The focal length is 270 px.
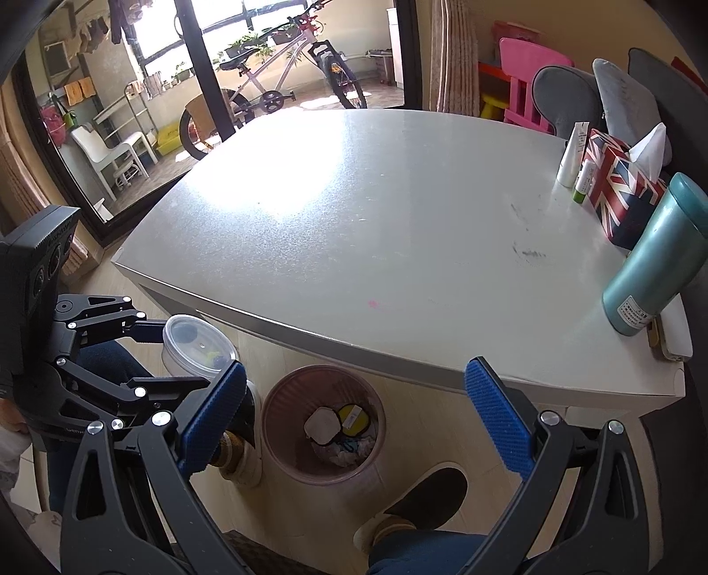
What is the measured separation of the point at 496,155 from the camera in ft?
1.183

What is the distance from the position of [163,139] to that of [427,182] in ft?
10.604

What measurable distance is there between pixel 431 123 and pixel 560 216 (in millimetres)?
314

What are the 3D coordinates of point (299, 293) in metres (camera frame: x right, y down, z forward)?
(-0.051, 0.005, 0.254)

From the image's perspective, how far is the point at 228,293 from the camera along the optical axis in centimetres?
26.8

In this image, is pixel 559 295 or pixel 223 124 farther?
pixel 223 124

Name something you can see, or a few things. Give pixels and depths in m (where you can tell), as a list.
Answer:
- teal flask [655,257]
- grey table [376,230]: 0.288 m
- flag-print tissue box [620,190]
- bin [323,425]: 0.555 m

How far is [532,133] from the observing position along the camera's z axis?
16.29 inches

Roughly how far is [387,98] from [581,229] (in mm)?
2215

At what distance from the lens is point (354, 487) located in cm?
49.4

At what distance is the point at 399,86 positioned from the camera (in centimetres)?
202.7

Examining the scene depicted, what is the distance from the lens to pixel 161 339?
170mm

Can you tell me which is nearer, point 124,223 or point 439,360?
point 439,360

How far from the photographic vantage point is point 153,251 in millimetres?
347

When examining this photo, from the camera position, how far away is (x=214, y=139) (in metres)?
1.453

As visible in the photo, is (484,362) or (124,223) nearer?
(484,362)

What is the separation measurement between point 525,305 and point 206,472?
2.619 ft

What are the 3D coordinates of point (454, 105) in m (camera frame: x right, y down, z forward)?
(0.543, -0.985, 1.163)
